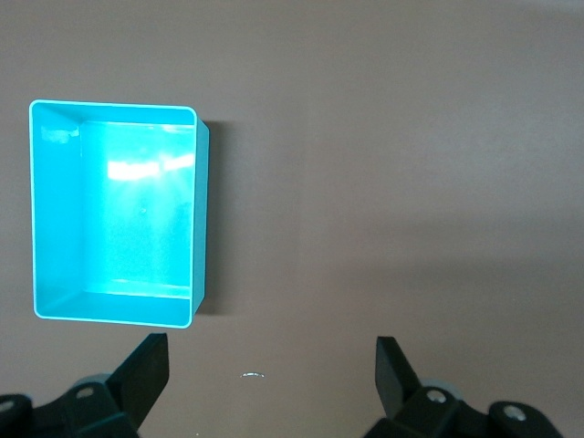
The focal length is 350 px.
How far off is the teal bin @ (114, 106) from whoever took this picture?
Roughly 49.5cm from the viewpoint.
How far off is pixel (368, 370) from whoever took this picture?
Roughly 62.7cm from the viewpoint.
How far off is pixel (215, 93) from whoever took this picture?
Roughly 58.3cm from the viewpoint.
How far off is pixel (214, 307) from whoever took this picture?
Roughly 62.2cm from the viewpoint.
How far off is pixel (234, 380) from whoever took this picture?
Roughly 63.6cm from the viewpoint.
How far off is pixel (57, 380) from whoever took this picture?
Roughly 64.5cm from the viewpoint.
